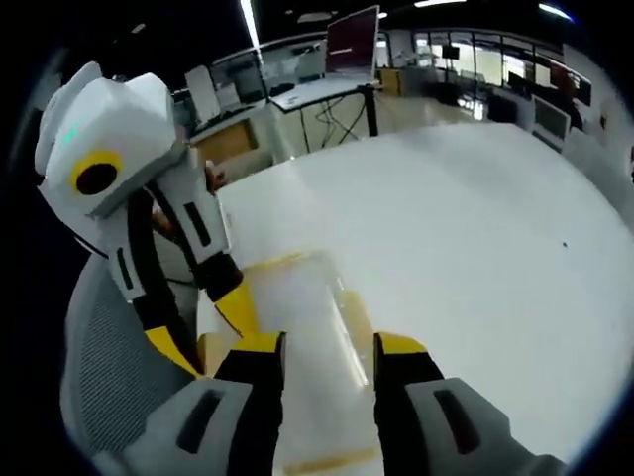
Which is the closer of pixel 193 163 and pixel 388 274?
pixel 193 163

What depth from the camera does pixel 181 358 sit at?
3.97 inches

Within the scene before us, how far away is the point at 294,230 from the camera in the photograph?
1.033 ft

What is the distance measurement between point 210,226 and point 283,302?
6.11 inches

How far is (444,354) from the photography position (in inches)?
6.24

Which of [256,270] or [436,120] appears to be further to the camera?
[436,120]

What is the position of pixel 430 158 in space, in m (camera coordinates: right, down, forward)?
(0.225, -0.180, 0.389)

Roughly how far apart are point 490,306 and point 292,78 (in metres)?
5.561

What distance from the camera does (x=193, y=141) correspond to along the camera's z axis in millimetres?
1359

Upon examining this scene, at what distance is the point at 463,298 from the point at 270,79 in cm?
555.6

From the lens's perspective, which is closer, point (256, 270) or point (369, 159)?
point (256, 270)

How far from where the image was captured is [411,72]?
3.048 m

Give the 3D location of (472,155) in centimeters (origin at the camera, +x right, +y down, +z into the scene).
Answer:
(34.5, -20.4, 37.8)

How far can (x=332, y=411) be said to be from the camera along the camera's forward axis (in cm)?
14.7

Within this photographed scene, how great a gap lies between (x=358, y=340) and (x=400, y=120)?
3183 millimetres

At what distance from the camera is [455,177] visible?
0.331 metres

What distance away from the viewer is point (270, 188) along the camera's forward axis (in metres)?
0.417
